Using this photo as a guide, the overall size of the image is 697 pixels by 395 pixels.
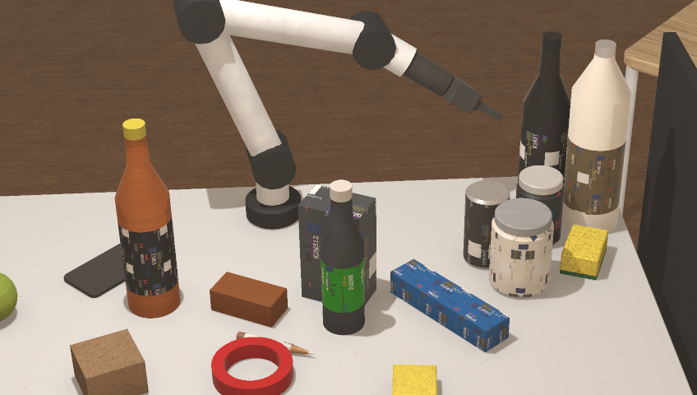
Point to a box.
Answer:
(450, 305)

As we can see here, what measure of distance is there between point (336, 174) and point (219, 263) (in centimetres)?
141.2

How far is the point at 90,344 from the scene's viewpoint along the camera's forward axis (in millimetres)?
1827

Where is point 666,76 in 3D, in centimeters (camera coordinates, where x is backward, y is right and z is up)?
(-214.4, 50.3, 19.2)

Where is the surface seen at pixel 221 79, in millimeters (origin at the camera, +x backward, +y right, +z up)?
(-2013, -188, 175)

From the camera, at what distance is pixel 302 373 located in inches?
72.99

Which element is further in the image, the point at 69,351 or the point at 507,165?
the point at 507,165

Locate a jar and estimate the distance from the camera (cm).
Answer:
[521, 248], 193.5 cm

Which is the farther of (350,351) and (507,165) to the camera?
(507,165)

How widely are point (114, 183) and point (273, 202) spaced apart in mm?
1390

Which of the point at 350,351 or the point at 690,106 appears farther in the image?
the point at 690,106

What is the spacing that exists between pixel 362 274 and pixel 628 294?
0.41 metres

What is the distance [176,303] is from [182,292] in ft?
0.13

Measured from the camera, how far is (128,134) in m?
1.82

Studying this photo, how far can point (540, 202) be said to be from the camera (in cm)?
204.2

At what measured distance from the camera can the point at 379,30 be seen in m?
2.09

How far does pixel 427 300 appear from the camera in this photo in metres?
1.94

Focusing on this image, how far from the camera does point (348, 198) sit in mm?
1820

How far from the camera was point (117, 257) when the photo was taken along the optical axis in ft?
6.81
